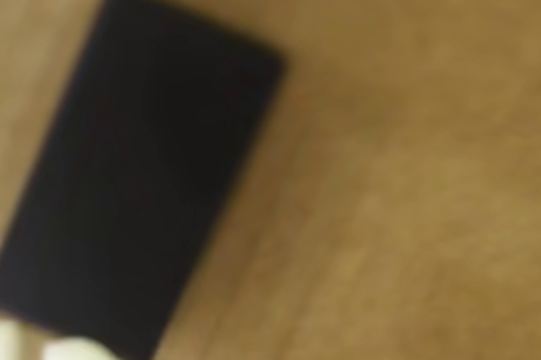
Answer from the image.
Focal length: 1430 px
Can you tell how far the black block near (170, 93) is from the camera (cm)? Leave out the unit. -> 15.6
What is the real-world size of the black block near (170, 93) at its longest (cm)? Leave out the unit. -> 3.9
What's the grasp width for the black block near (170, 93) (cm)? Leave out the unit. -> 2.0
